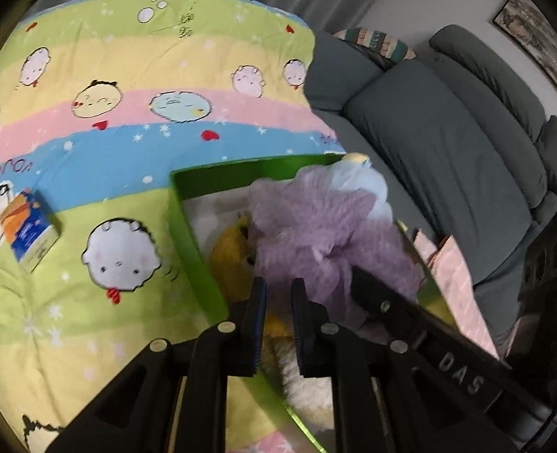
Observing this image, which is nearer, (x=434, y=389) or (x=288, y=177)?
(x=434, y=389)

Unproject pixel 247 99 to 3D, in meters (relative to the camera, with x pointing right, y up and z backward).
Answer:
(-0.061, 0.247, -0.382)

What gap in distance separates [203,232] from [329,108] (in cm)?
61.0

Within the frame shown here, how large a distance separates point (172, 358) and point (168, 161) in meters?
0.221

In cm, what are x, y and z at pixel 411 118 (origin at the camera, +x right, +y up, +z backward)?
(37.4, 30.6, -49.7)

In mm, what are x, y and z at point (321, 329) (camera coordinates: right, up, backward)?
(15, -37, -74)

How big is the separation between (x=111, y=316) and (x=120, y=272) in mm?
38

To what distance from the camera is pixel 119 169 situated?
0.194 metres

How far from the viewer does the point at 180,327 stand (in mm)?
151

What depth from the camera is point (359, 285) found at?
11.8cm

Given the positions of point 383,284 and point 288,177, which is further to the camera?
point 288,177

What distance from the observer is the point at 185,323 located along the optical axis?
15.4 cm

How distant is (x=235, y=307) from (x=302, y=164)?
0.166 m

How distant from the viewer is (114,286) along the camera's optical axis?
14.0 centimetres

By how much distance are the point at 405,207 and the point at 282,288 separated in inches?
18.49

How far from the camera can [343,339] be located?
67mm

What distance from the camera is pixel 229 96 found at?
14.08 inches

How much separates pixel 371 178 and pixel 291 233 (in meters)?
0.107

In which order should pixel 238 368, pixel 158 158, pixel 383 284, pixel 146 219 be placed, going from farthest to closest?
pixel 158 158 → pixel 146 219 → pixel 383 284 → pixel 238 368

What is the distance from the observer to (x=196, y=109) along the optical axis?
295mm

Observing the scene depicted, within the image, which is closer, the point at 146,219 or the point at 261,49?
the point at 146,219

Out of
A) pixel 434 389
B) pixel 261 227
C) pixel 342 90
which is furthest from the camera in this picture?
pixel 342 90

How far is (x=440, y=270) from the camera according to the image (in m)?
0.377
